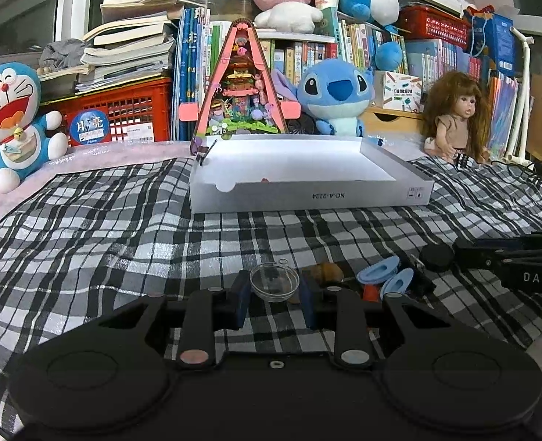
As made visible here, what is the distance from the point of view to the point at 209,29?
0.455 meters

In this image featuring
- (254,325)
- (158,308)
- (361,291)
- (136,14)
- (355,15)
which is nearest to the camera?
(158,308)

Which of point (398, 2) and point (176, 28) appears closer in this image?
point (176, 28)

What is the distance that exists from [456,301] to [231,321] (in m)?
0.191

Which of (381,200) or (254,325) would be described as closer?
(254,325)

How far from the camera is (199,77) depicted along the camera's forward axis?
50.0cm

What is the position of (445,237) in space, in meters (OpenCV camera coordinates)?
(0.196, 0.020, 0.265)

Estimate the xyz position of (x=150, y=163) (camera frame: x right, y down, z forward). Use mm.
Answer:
(-201, -92, 417)

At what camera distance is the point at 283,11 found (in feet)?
1.696

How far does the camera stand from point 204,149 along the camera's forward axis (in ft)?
1.266

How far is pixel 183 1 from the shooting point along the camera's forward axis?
438 mm

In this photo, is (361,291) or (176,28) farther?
(176,28)

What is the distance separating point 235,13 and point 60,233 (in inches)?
31.34

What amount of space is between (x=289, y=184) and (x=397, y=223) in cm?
12.7

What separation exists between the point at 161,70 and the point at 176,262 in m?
0.419

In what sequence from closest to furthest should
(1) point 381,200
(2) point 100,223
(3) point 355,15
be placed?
(2) point 100,223, (1) point 381,200, (3) point 355,15

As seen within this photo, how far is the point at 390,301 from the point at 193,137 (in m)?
0.452

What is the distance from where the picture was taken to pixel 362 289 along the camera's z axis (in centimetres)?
20.1

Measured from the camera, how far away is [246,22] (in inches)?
14.48

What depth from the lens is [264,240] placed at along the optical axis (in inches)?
9.85

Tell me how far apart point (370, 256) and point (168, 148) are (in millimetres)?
415

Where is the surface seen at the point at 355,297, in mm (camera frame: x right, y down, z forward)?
(30, 28, 92)

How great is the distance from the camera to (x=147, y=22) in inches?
15.37
